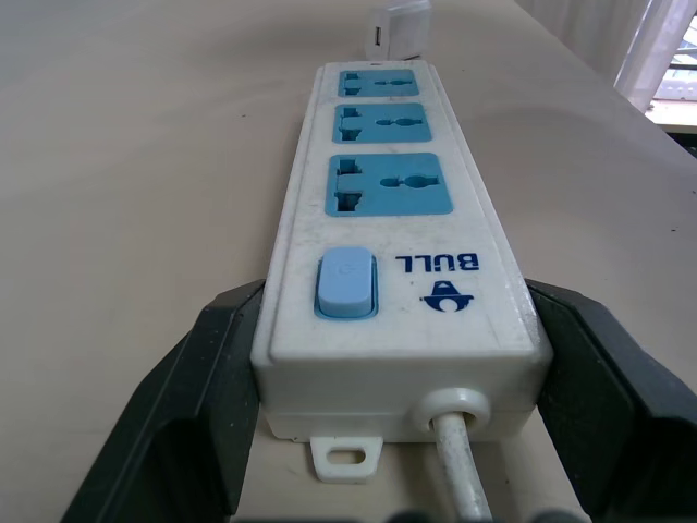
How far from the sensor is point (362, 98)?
174mm

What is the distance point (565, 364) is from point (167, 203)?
0.490 ft

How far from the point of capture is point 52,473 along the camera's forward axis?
92mm

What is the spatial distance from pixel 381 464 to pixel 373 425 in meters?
0.011

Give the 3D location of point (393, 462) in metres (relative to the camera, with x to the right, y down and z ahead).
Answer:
(0.010, 0.044, 0.095)

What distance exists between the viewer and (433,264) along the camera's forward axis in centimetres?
9.4

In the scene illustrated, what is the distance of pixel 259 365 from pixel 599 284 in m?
0.114

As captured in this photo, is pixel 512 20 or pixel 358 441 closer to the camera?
pixel 358 441

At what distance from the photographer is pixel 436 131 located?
0.481 feet

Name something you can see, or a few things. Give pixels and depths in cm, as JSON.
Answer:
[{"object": "charger", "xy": [398, 26], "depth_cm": 26.2}]

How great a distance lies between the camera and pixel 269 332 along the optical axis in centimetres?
8.2

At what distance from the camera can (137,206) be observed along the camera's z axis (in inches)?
6.55

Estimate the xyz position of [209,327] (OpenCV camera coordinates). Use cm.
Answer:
(-2.5, 1.1, 7.6)

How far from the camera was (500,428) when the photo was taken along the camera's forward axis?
0.298 feet

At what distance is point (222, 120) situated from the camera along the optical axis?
223 mm

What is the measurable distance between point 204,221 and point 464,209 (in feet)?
0.319

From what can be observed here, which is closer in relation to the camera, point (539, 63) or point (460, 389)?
point (460, 389)

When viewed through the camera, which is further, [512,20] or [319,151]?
[512,20]
